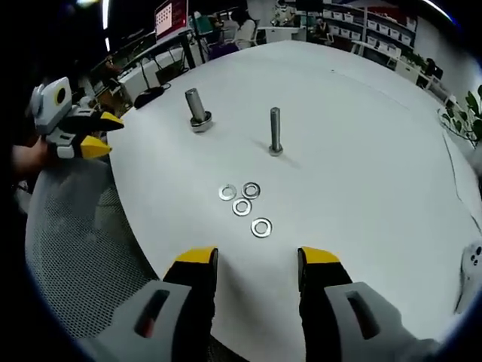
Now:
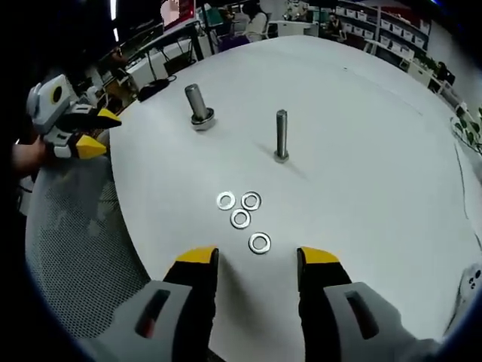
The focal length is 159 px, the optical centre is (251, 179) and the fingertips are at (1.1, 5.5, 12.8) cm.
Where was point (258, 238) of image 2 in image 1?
[260, 223]
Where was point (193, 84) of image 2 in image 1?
[192, 89]
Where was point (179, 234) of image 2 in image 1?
[183, 227]
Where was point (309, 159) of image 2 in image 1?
[301, 152]
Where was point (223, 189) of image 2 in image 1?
[223, 182]
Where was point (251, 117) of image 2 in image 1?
[246, 117]
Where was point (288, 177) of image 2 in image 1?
[284, 169]
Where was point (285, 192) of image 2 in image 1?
[282, 181]
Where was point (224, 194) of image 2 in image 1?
[225, 186]
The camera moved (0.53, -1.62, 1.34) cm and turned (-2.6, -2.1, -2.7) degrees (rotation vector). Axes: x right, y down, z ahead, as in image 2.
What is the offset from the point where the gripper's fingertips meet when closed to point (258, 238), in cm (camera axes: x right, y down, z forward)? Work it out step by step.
Same point in image 1: (260, 223)
Lens distortion: small
Without the rotation = (260, 223) rotated by (2.6, 2.1, 2.7) degrees = (264, 216)
Shift in y = 216 - 238 = -22 px
Pixels from centre = 216 - 179 = 37 px
Depth = (focal length * move down - pixels from centre * move ahead) / shift = (159 * (-1.62) - 37 * 1.34) / (-22) = (-257.58 - 49.58) / (-22) = -307.16 / (-22) = 14.0 cm
Right of the camera ≈ 0.6 cm
Down from the camera ≈ 5.4 cm
From the fingertips = (right, down, depth) - fingertips = (0.6, 5.4, 14.0) - (1.1, 5.5, 12.8) = (-0.5, -0.1, 1.2) cm
Would the fingertips close on that exact spot? maybe
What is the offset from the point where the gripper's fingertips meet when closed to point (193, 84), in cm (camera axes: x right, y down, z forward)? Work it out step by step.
Same point in image 1: (192, 89)
Lens distortion: too large to triangulate
Estimated depth ≈ 17.1 cm
Right of the camera ≈ -7.6 cm
Down from the camera ≈ -12.3 cm
From the fingertips = (right, down, depth) - fingertips = (-7.6, -12.3, 17.1) - (1.1, 5.5, 12.8) = (-8.7, -17.8, 4.3) cm
Would the fingertips close on that exact spot? no
